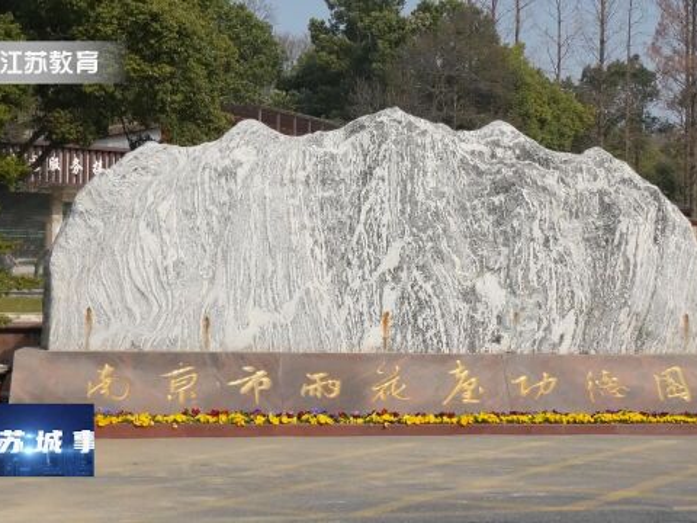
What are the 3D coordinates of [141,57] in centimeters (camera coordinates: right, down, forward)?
(-432, -426, 2702)

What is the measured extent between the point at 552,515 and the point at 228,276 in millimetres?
5748

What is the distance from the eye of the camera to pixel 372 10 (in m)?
47.3

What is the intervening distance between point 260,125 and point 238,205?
1.18 metres

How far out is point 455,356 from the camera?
13246mm

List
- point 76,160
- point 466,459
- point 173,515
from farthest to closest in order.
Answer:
point 76,160 > point 466,459 > point 173,515

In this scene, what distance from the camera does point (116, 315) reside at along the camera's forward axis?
44.1 ft

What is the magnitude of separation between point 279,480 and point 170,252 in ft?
13.9

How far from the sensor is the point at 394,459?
11.1 metres

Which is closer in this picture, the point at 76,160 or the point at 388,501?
the point at 388,501

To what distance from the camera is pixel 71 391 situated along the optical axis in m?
12.8

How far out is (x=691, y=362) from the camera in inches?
539

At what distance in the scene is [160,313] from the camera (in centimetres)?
1345

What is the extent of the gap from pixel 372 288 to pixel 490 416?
1844mm

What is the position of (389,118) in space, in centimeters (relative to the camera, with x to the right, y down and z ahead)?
(46, -159, 1438)

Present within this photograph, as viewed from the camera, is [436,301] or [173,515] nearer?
[173,515]

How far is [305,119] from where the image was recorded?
4280 cm

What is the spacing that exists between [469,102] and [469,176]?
1171 inches

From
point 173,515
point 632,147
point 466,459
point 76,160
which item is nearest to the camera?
point 173,515

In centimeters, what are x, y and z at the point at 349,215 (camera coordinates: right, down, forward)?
(1, -49, 1385)

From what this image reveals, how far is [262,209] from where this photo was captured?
13.9 m

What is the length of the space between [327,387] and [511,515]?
4.51 m

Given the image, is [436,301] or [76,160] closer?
[436,301]
